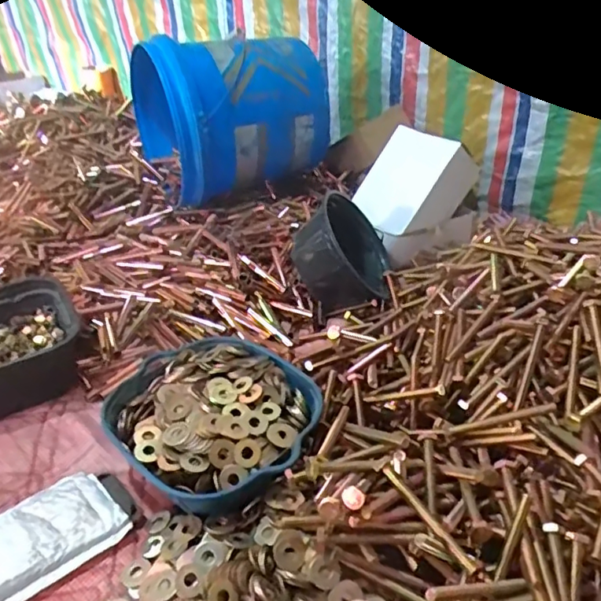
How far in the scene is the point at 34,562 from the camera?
0.460 metres

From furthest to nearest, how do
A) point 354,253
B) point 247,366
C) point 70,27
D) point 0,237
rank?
point 70,27, point 0,237, point 354,253, point 247,366

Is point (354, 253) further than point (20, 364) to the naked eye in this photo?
Yes

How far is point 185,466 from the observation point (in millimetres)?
487

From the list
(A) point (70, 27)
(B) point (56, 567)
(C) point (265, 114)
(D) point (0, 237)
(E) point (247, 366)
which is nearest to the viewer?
(B) point (56, 567)

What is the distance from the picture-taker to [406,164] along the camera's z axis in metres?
0.882

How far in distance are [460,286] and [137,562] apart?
462 millimetres

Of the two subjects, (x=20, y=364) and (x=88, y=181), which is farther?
(x=88, y=181)

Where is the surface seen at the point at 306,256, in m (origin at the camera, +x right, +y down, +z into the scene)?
(0.008, -0.057, 0.737)

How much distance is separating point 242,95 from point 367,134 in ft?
0.940

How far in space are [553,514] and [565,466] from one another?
0.056m

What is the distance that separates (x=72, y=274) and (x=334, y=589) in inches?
24.94

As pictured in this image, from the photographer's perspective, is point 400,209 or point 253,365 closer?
point 253,365

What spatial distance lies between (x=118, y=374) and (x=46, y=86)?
1.840m

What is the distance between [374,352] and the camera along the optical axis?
2.202ft

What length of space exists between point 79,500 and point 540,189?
889mm

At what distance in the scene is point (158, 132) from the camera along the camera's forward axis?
106.3cm

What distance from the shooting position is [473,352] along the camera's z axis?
60.0 centimetres

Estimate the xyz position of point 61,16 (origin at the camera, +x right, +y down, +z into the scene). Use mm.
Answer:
(-793, -944, 1867)

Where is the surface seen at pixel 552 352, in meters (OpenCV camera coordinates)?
(0.254, 0.052, 0.566)

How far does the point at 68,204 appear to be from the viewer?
3.341 feet

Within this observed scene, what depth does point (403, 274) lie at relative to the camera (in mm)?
807

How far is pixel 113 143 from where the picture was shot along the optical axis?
1166 millimetres
